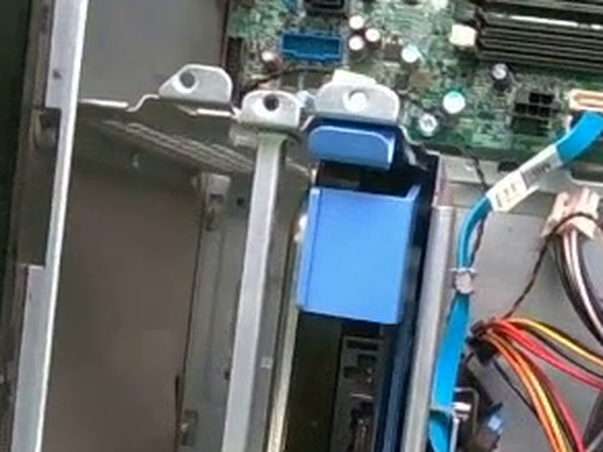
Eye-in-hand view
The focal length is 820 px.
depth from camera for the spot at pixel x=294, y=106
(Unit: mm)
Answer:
The depth is 172 millimeters.
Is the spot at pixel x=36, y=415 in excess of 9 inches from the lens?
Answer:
No
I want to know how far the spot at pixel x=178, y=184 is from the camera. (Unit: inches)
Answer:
It's roughly 12.0 inches from the lens.
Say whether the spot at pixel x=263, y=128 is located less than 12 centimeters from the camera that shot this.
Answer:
No
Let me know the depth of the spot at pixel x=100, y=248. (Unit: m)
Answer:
The camera is 0.246 meters from the spot at pixel x=100, y=248.
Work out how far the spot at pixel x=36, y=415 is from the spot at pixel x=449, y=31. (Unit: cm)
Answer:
The distance is about 20.6 centimeters.
